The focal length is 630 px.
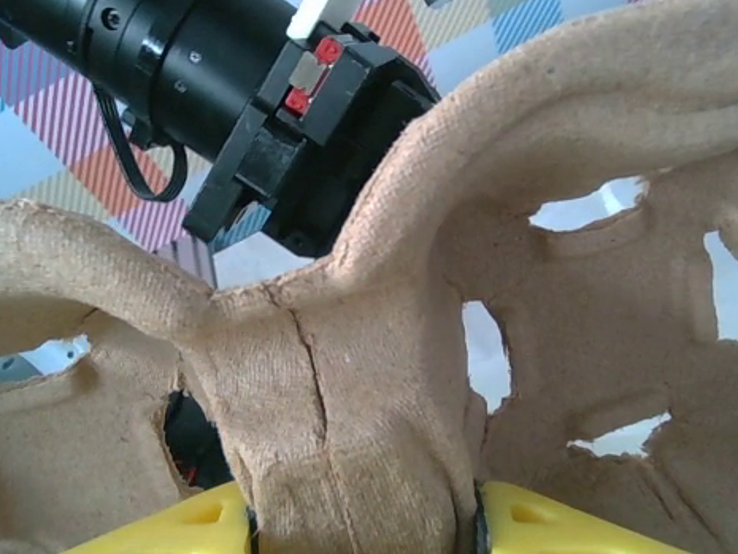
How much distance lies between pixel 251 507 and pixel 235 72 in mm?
134

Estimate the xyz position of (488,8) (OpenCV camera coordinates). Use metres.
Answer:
(0.140, -0.317, 0.739)

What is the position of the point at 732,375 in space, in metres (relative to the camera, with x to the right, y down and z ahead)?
(0.063, 0.017, 0.108)

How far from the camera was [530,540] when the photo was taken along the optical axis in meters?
0.071

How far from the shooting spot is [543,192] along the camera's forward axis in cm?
9.0

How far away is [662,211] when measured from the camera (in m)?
0.100

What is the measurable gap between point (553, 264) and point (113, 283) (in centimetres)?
6.8

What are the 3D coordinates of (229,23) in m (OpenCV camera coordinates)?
(-0.040, -0.073, 0.178)

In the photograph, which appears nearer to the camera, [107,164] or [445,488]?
[445,488]

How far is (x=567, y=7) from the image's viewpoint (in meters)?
0.770

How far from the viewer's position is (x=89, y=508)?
11.9cm

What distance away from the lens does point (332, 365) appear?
2.73 inches

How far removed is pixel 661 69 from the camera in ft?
0.217

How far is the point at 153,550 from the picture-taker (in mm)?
70

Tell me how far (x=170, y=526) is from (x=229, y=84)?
13.5 cm

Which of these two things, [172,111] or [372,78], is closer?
[372,78]

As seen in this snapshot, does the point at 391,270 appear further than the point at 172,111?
No

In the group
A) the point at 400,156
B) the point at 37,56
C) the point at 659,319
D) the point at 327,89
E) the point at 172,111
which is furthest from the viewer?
the point at 37,56

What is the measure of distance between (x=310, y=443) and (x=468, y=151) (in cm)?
3.6

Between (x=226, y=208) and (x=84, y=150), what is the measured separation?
0.617 meters

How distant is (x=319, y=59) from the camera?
6.10 inches

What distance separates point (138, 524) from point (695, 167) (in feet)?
0.309

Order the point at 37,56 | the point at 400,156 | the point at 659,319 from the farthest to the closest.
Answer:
1. the point at 37,56
2. the point at 659,319
3. the point at 400,156
